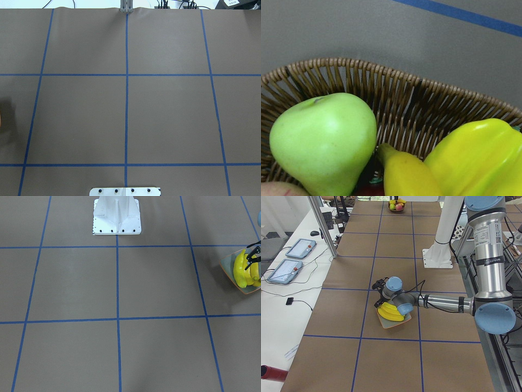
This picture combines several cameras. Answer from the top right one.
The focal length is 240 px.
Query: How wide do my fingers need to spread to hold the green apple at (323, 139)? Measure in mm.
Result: About 71mm.
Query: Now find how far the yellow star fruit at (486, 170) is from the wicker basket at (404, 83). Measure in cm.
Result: About 8.5cm.
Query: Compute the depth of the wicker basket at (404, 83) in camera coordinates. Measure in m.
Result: About 0.184m.
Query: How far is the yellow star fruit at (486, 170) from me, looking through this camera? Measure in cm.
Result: About 15.3cm.
